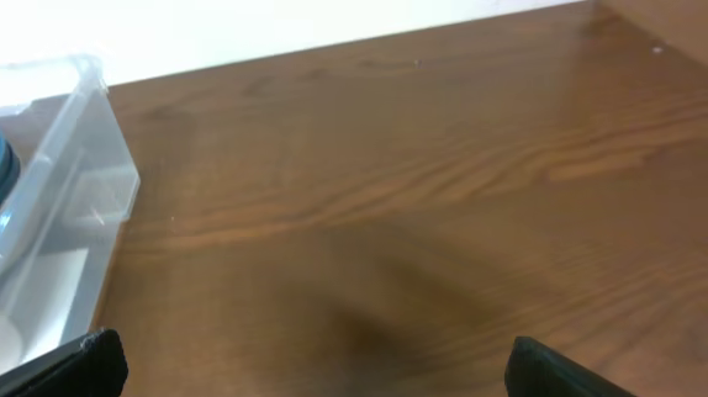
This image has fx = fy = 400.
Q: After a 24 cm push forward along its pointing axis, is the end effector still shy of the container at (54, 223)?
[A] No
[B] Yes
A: A
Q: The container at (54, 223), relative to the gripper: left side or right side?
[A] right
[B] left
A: B
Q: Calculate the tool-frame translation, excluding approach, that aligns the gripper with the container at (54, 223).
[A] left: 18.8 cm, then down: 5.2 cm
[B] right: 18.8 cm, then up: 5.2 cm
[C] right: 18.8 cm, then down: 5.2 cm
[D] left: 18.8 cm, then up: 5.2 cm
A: A
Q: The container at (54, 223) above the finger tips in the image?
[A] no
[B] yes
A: B
